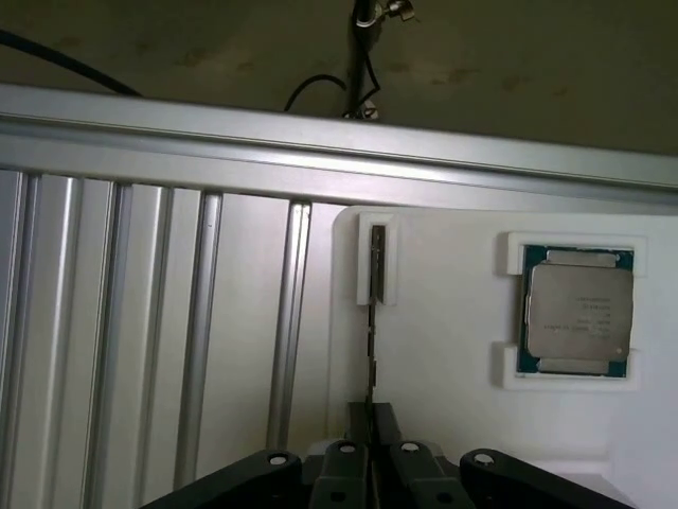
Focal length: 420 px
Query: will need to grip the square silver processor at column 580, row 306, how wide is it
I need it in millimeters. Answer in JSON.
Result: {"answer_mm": 42}
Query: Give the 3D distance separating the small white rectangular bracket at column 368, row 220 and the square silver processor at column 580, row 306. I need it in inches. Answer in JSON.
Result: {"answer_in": 3.6}
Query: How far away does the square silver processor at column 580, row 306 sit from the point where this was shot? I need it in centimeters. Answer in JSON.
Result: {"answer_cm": 16.5}
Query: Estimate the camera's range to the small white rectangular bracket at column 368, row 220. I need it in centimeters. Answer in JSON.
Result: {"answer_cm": 15.4}
